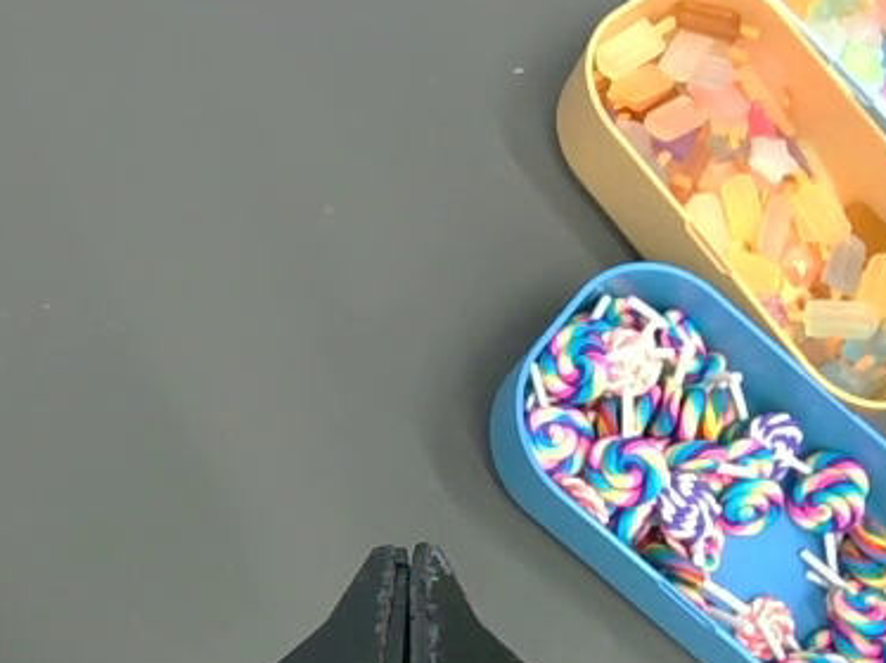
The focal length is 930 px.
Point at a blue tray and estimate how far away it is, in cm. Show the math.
Location: (761, 567)
Opposite edges: (654, 619), (840, 404)
Span in pixels = √((840 − 654)² + (619 − 404)²) = 284 px
True span ≈ 10.7 cm
Distance = focal length × true span / span in pixels = 930 × 10.7 / 284 = 35.0 cm
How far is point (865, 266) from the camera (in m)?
0.393
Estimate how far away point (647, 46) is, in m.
0.370
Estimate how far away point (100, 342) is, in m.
0.331
